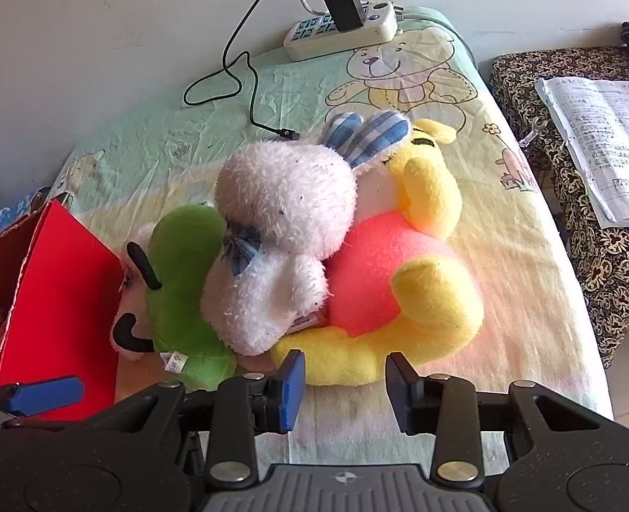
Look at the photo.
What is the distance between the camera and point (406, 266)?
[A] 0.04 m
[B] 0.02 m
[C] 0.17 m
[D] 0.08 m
C
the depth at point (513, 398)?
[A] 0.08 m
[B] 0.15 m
A
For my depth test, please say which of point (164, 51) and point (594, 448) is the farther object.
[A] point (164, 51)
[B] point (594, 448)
A
